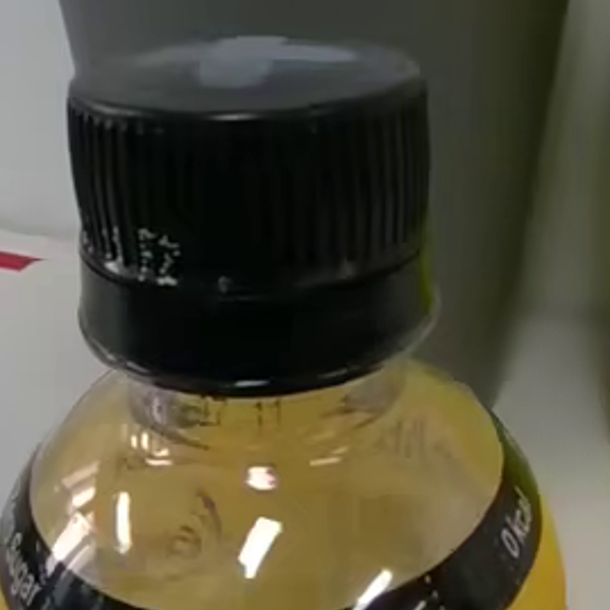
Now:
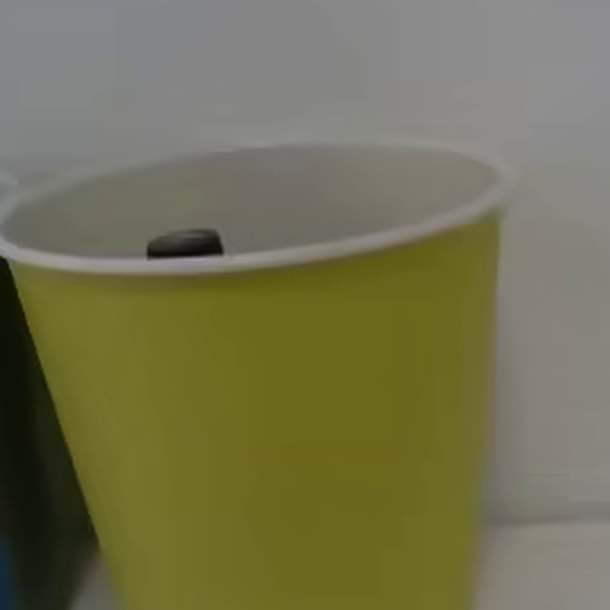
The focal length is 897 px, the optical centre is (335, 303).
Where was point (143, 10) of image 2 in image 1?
out of view
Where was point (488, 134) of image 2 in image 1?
out of view
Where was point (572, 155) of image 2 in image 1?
out of view
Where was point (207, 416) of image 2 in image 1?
out of view
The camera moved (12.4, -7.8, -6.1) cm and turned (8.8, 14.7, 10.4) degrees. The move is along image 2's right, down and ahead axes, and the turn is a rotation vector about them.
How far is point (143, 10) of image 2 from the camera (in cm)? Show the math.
Match in image 1: out of view, so can't triangulate
Depth ≈ 43.0 cm
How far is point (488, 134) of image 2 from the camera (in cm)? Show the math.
Match in image 1: out of view, so can't triangulate
Depth ≈ 44.8 cm
